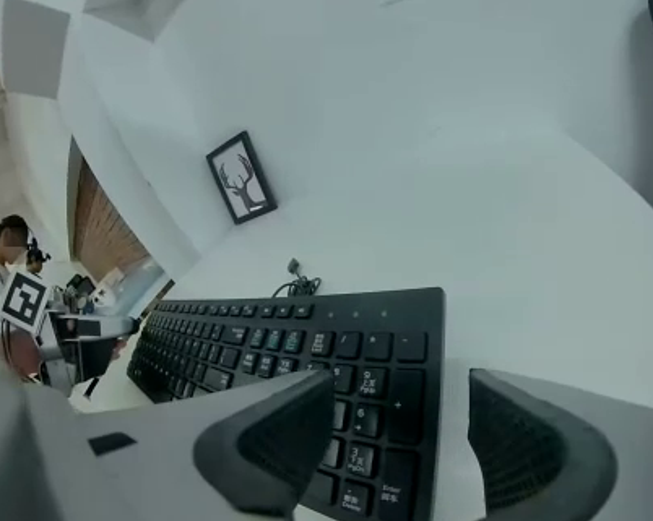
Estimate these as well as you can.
Operator: Say the depth of the spot at (403, 41). No need to be exact. Tell me briefly.
Robot: Roughly 30 cm.
Operator: Range to the spot at (372, 218)? No need to be exact. Answer in a sentence.
Robot: The depth is 32 cm.
Operator: Find the distance between the spot at (442, 70) and the camera. No need to be exact. Answer in a sentence.
Robot: It's about 30 cm away.
Operator: Camera-to-spot at (270, 422) range? No need to be exact. Answer in a sentence.
Robot: It's about 7 cm away.
